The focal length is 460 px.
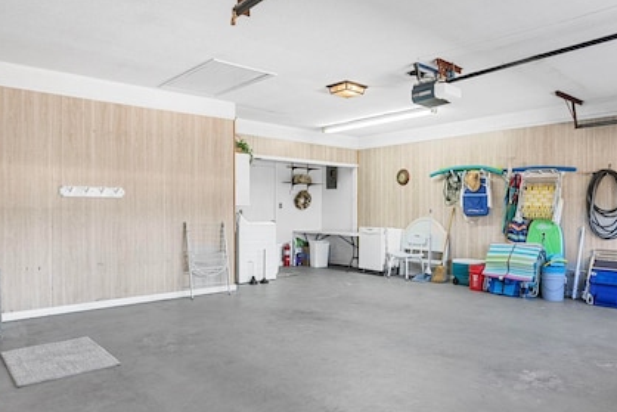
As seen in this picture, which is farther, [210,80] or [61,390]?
[210,80]

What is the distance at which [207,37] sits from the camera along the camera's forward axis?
4605mm

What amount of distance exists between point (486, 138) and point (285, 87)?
3.81 metres

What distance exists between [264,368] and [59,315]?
11.0 feet

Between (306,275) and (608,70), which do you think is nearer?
(608,70)

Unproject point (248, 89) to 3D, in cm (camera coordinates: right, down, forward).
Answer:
(-80, -162, 651)

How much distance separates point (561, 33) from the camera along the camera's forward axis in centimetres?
401

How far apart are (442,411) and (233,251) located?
512 cm

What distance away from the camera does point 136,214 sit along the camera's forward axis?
21.5 ft

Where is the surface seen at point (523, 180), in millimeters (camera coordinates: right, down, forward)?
(3544, -416, 7184)

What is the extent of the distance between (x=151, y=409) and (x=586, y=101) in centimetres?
674

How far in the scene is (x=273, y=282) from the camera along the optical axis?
320 inches

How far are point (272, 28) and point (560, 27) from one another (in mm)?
2597

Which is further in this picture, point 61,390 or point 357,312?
point 357,312

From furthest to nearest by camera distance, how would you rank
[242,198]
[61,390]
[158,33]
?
[242,198] → [158,33] → [61,390]

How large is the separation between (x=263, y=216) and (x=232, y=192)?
3.31 m

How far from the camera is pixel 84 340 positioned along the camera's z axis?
4729 mm

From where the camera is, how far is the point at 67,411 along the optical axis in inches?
124

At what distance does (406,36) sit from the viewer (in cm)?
426

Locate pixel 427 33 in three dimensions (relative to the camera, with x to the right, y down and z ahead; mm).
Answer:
(1109, -1600, 4155)

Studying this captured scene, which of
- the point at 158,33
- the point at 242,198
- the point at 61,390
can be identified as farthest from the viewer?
the point at 242,198

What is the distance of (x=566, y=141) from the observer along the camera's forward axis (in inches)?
266

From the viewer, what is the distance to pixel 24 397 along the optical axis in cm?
338
